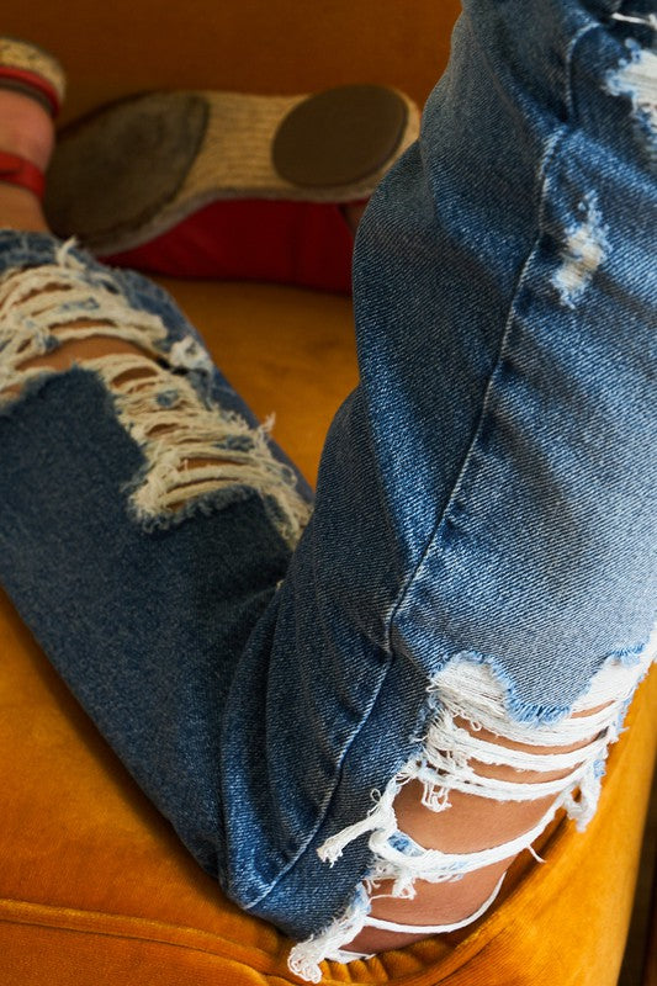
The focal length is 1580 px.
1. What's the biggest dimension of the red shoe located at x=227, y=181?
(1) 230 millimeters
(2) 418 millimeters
(1)
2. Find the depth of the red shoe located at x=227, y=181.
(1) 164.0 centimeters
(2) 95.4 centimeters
(2)
